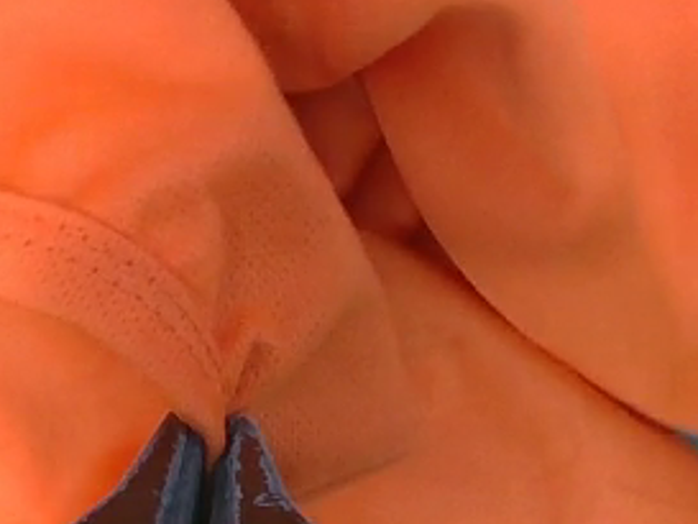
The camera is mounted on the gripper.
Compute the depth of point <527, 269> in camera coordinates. The z-distance from the camera to point <527, 269> is 18.2 centimeters.
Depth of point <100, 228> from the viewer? The distance between the camera and point <100, 228> comes out to 14.3 centimeters.
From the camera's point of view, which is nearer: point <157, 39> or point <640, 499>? From the camera's viewpoint, the closer of point <157, 39> and point <640, 499> is point <157, 39>.
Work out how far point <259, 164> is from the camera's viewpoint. Looking through the camera, point <259, 164> is about 15.1 centimeters away.
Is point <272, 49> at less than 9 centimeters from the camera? Nope
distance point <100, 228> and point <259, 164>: Going straight from point <100, 228> to point <259, 164> covers 2.6 centimeters.
